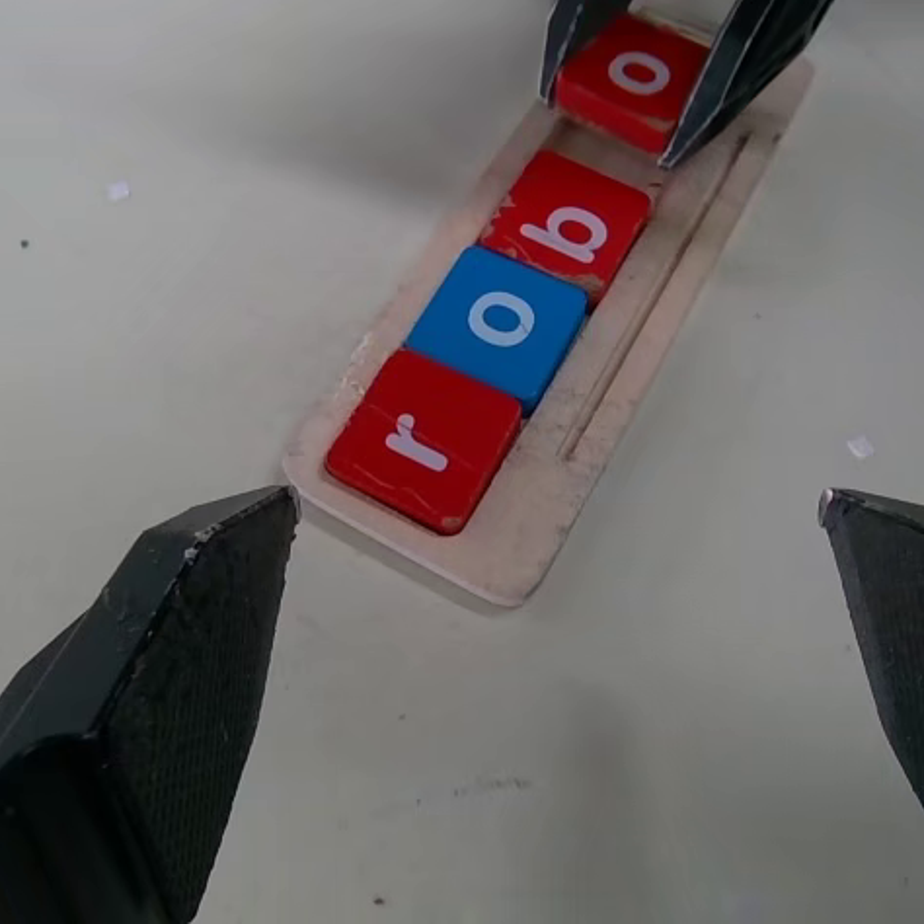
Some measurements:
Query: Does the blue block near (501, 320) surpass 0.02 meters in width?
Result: yes
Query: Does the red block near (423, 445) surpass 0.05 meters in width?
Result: no
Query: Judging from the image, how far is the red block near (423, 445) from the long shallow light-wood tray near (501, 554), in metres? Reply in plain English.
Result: 0.027 meters or so.
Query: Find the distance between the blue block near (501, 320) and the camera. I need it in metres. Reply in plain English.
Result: It's about 0.166 meters away.
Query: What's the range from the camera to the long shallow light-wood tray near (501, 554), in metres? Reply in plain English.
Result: I'd say 0.152 meters.
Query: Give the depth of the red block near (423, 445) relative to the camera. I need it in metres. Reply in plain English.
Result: Its depth is about 0.155 meters.
